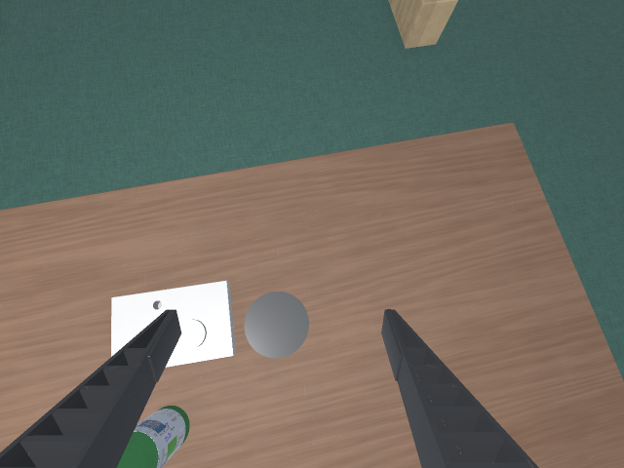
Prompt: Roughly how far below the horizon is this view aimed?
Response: 75 degrees.

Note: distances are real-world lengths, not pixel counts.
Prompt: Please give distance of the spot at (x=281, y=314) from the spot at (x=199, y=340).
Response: 4 inches.

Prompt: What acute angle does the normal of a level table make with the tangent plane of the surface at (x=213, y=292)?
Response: 90 degrees.

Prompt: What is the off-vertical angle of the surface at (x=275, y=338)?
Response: 90 degrees.

